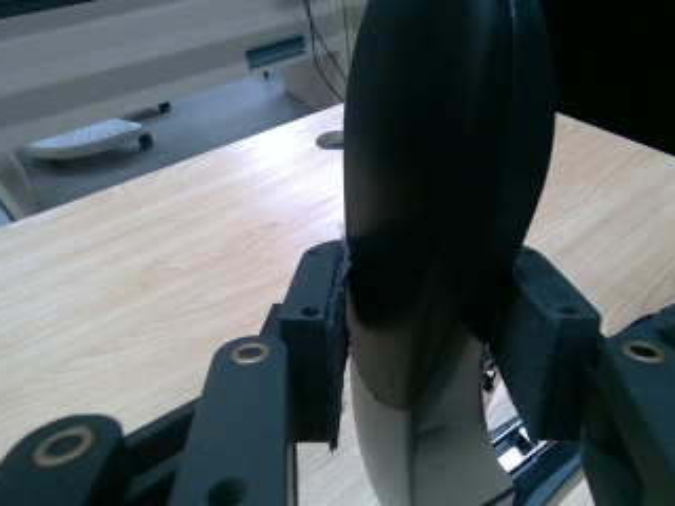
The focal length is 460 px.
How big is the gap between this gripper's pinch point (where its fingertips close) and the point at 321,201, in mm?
363

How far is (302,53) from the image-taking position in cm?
165.4

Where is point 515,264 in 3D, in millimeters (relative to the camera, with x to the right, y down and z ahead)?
(35, 2, 89)

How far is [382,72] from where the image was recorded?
0.08 m

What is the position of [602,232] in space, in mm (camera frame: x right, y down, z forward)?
(234, -18, 388)

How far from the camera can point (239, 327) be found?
356mm

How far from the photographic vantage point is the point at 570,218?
40.7 centimetres

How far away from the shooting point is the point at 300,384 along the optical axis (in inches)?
3.07

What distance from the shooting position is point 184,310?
0.38 meters

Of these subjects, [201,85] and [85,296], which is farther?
[201,85]

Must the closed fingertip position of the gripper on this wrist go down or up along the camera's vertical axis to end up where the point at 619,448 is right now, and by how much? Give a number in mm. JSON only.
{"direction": "down", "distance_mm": 21}

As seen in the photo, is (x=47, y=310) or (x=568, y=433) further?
(x=47, y=310)

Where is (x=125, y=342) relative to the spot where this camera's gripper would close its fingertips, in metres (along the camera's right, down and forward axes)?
(-0.178, 0.061, 0.246)

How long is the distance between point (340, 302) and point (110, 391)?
0.30 m

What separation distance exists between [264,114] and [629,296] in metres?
1.85

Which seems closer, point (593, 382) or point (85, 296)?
point (593, 382)

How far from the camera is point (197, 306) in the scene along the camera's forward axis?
37.9 centimetres

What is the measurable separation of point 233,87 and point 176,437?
2.42m

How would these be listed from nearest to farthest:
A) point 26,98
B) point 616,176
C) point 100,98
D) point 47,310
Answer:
point 47,310, point 616,176, point 26,98, point 100,98

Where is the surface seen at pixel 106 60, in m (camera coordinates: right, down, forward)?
(-0.647, -0.544, 1.330)

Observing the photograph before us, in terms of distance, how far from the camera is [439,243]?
0.08m

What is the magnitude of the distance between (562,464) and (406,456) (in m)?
0.19

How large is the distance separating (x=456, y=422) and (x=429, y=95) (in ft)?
0.22

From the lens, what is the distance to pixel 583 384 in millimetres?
70

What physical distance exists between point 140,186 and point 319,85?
1.50 meters

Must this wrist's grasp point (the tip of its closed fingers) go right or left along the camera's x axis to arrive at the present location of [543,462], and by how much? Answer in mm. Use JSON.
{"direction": "right", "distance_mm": 92}

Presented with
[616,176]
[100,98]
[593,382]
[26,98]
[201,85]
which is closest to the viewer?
[593,382]
